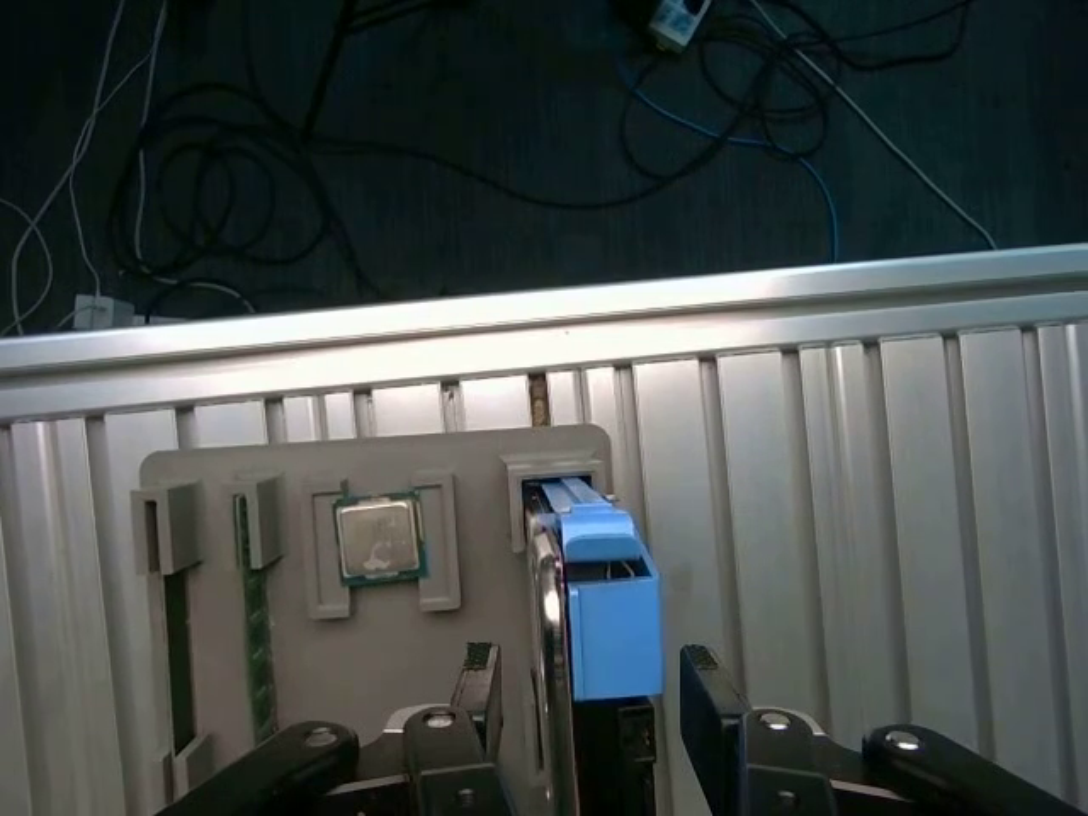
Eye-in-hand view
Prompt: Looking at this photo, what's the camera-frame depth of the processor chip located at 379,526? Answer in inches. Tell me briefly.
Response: 11.3 inches.

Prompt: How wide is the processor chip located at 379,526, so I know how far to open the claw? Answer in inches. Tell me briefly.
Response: 1.3 inches or so.

